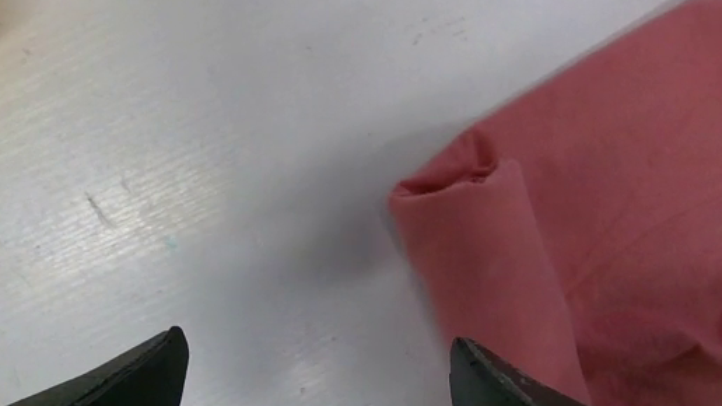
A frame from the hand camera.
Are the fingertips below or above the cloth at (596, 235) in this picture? Below
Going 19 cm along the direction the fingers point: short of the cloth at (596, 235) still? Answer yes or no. No
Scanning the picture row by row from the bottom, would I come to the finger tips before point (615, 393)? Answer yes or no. No
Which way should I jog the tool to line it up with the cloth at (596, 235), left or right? Right!
